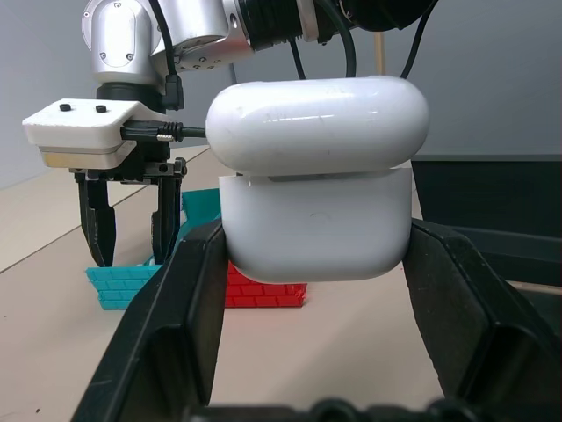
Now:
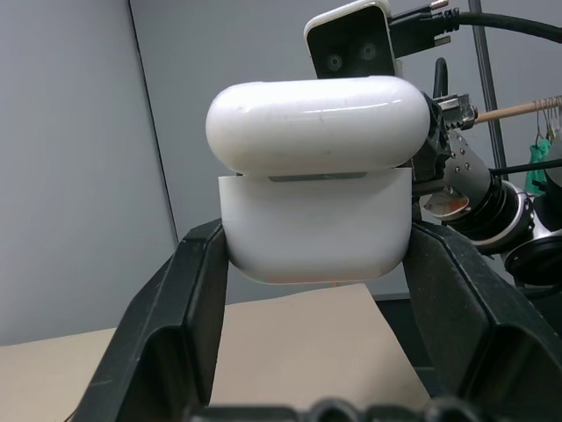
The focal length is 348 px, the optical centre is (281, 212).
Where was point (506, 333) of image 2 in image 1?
on the gripper
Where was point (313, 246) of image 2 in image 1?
moved
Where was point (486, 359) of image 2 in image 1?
on the gripper
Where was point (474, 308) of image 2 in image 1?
on the gripper
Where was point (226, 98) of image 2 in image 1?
on the gripper
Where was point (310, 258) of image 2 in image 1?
moved
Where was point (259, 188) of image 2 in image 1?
moved
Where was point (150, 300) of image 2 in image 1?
on the gripper
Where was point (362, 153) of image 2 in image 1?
on the gripper
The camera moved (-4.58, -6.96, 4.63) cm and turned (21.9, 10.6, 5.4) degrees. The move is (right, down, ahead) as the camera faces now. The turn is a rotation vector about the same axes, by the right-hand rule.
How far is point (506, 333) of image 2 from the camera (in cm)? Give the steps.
In image 1: it moves with the camera, so can't triangulate
Depth ≈ 5.8 cm
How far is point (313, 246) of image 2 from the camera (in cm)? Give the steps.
In image 1: it moved, so can't triangulate
Depth ≈ 8.7 cm
